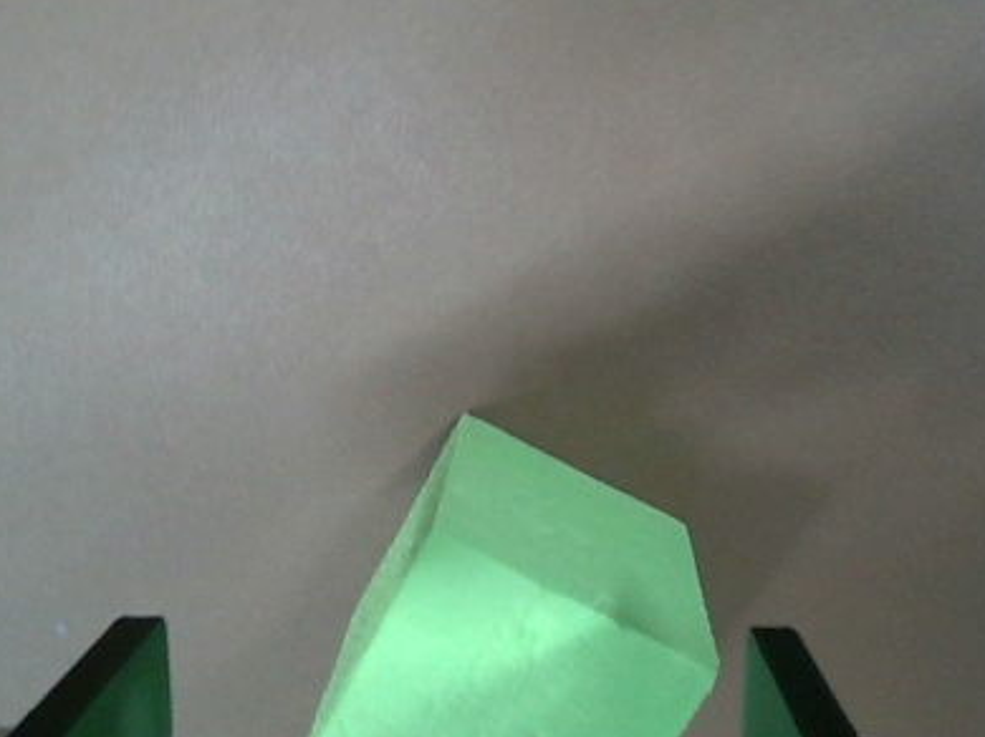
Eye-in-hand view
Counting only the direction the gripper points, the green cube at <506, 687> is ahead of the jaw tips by 1.4 cm.
